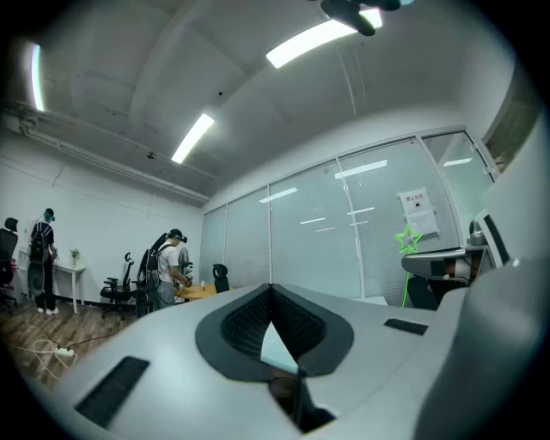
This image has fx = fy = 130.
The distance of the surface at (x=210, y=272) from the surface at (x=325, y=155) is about 3.2 m.
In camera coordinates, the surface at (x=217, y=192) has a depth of 3.2 m.
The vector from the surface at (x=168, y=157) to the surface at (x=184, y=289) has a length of 2.4 m.
